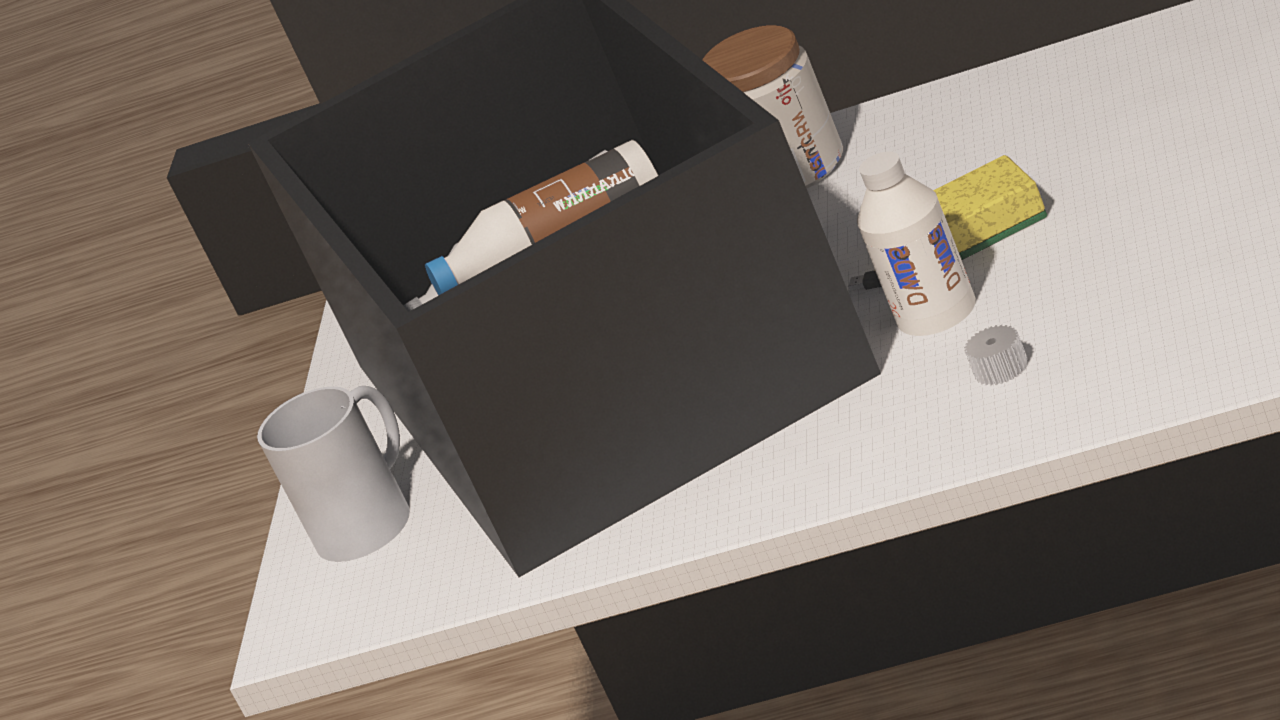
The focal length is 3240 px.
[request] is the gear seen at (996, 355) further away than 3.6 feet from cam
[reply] Yes
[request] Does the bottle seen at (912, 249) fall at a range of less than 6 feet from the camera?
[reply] No
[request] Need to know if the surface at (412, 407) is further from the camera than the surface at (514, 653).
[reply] No
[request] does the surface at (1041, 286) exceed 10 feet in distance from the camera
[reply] No
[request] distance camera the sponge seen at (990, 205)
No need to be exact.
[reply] Roughly 8 feet
